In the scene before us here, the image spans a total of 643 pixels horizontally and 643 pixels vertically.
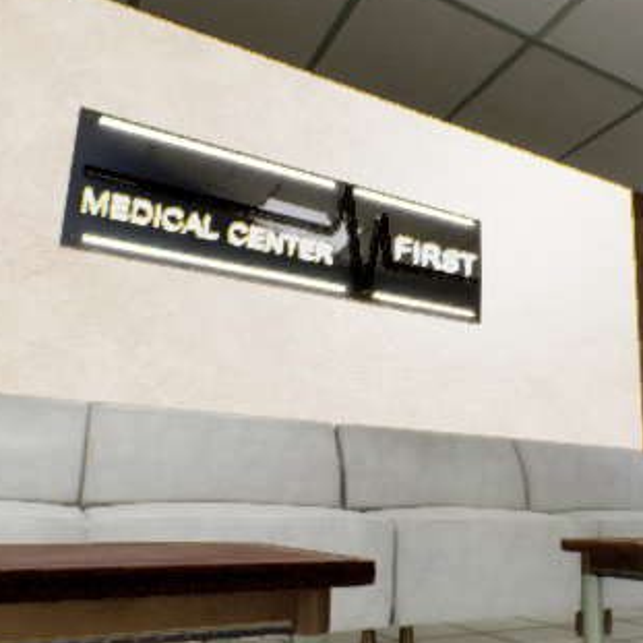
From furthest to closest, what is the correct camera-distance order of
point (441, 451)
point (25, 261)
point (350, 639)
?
point (441, 451)
point (25, 261)
point (350, 639)

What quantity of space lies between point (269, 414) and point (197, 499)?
27.2 inches

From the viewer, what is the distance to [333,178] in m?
4.19

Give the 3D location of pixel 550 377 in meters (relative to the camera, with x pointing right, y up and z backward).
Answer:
(1.66, -0.40, -4.51)

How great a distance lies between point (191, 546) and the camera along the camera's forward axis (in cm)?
156

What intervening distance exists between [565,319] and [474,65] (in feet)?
6.17

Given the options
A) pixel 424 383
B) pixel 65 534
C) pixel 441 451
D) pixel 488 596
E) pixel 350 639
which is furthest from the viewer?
pixel 424 383

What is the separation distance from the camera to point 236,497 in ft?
10.7

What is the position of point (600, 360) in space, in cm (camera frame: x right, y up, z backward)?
(214, -30, -472)

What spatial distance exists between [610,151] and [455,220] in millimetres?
1423

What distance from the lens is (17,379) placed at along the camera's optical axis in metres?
3.38

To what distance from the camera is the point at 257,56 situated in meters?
4.26

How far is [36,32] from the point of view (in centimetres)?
382

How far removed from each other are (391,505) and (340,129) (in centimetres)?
238

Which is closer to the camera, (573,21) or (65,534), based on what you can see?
(65,534)

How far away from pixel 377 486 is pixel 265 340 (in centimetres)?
103

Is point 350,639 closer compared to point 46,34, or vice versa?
point 350,639

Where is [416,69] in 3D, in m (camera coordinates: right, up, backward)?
(0.62, 1.55, -4.16)

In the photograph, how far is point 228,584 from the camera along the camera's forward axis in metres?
1.05

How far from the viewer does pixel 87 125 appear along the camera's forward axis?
3736 millimetres

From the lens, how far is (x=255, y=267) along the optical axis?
3.86m

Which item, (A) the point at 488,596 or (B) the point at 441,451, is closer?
(A) the point at 488,596

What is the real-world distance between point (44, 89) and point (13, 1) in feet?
1.55
